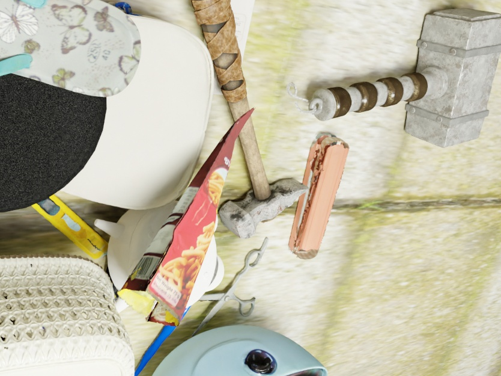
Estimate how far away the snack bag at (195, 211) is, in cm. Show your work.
Edge pixels: (252, 110), (124, 301)
Actual size ≈ 22.8 cm
Apparent size = √((252 − 124)² + (301 − 110)²) = 230 px
Focal length ≈ 550 px
Distance = focal length × actual size ÷ apparent size = 550 × 22.8 ÷ 230 = 54.5 cm
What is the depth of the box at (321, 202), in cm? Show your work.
Edge pixels: (333, 134), (301, 258)
Actual size ≈ 17.8 cm
Apparent size = √((333 − 301)² + (258 − 134)²) = 128 px
Distance = focal length × actual size ÷ apparent size = 550 × 17.8 ÷ 128 = 76.5 cm
